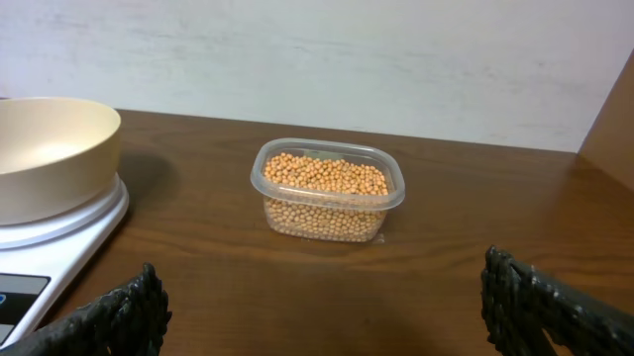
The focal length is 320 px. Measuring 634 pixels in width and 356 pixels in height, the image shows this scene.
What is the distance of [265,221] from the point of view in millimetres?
369

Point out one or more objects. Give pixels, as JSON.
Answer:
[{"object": "clear plastic container", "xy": [329, 193]}]

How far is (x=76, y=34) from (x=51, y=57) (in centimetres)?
6.9

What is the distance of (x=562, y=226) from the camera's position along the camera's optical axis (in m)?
0.416

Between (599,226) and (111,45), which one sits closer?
(599,226)

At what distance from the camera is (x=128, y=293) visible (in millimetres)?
83

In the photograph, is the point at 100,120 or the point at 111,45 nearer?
the point at 100,120

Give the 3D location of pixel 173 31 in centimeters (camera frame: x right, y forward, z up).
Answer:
(-23.1, 52.6, 24.0)

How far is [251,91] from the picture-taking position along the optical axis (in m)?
0.576

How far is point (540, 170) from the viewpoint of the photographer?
55.5 centimetres

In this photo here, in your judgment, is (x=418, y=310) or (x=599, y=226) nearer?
(x=418, y=310)

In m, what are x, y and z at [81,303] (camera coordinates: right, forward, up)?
(-0.189, 0.258, -0.103)

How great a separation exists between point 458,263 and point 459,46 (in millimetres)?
384

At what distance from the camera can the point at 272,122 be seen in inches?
23.85

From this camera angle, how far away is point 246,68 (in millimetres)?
557

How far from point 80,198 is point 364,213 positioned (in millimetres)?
261

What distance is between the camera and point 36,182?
24.5 centimetres

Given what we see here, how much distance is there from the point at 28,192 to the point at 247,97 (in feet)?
1.258
